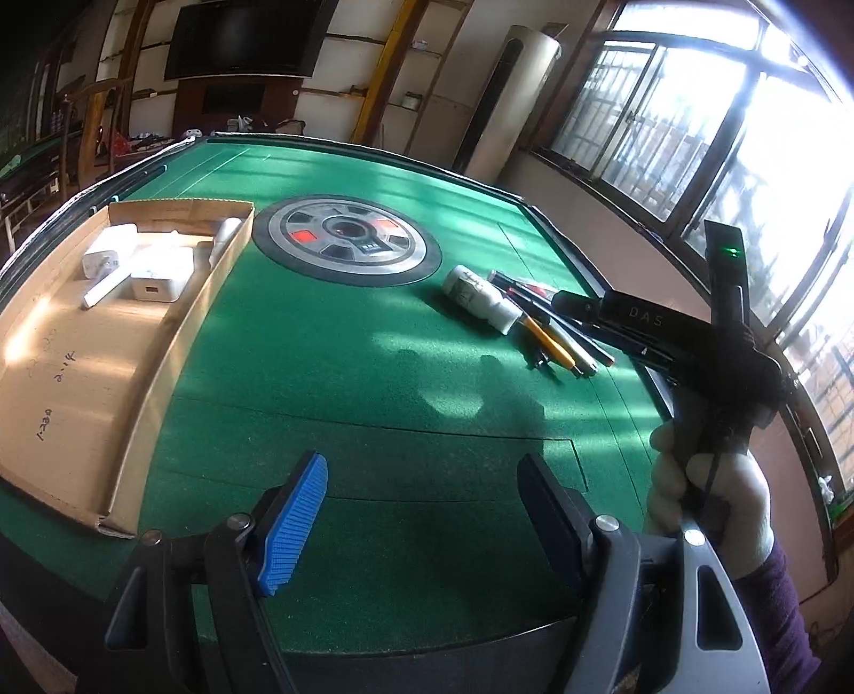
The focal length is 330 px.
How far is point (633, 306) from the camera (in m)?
0.155
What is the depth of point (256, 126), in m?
1.696
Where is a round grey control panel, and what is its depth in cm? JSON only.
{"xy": [347, 241], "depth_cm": 34.4}
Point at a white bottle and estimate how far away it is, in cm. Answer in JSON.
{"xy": [481, 299], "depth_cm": 30.3}
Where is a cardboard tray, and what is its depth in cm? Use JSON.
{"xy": [160, 369], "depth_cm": 13.7}
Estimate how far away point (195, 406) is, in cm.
16.6
